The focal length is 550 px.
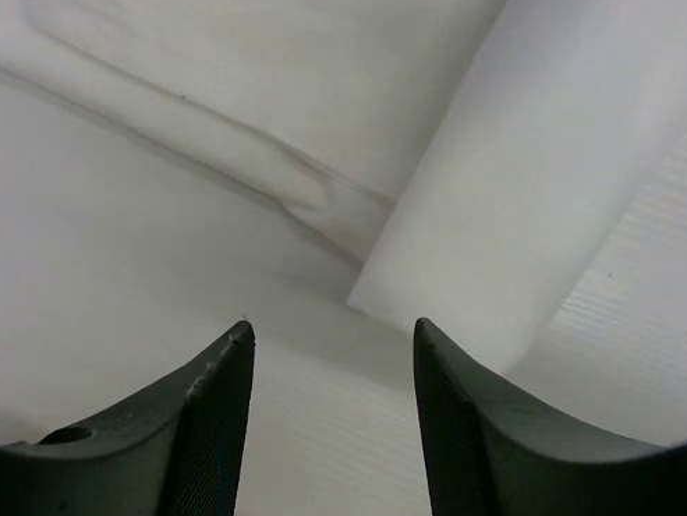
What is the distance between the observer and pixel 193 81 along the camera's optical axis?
0.220 metres

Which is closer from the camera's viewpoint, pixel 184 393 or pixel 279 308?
pixel 184 393

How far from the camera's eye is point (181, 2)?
21.3 centimetres

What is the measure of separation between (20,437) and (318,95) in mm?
227

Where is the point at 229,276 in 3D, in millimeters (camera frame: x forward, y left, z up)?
(240, 50, -8)

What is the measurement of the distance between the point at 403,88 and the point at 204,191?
3.65 inches

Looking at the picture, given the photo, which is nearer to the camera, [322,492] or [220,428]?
[220,428]

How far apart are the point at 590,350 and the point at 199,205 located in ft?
0.582

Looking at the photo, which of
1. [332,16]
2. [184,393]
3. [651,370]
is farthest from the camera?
[651,370]

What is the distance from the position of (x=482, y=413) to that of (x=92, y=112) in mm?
210

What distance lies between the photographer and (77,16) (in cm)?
21.8

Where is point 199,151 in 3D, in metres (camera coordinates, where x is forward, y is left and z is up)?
(0.227, 0.060, 0.044)

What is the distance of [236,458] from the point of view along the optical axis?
0.124m

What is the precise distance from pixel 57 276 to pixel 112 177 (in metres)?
0.056

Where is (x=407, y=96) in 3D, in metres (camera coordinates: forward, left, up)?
(0.214, -0.025, 0.063)

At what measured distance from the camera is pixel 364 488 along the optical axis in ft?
0.853

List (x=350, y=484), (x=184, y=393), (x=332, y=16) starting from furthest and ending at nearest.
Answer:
(x=350, y=484) > (x=332, y=16) > (x=184, y=393)

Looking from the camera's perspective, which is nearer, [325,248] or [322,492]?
[325,248]

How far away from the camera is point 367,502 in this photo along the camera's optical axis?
0.858 ft

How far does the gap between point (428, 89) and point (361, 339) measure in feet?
0.354

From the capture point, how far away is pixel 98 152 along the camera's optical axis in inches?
9.14

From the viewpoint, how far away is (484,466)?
78 millimetres

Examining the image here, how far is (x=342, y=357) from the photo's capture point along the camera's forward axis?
24.4 cm
